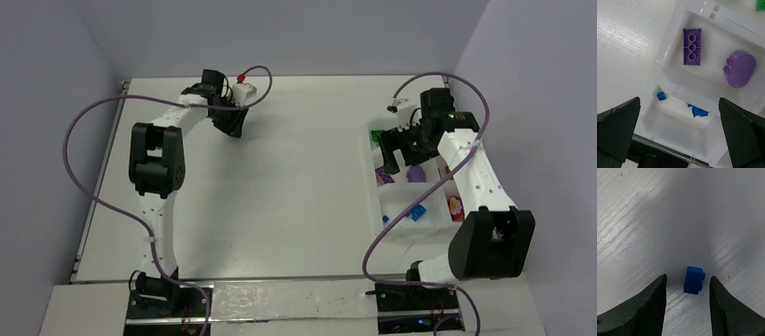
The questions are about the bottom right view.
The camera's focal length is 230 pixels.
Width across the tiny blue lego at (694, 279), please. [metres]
0.012

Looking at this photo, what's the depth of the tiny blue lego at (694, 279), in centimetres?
14.7

